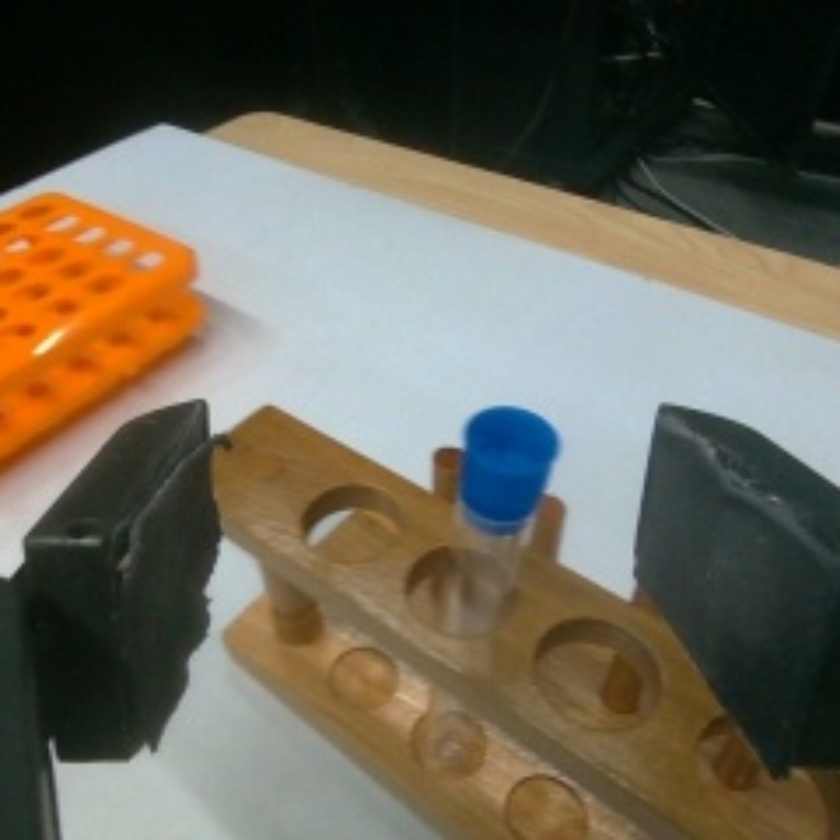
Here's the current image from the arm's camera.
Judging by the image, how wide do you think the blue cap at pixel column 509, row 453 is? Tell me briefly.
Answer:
The real width of the blue cap at pixel column 509, row 453 is roughly 0.014 m.
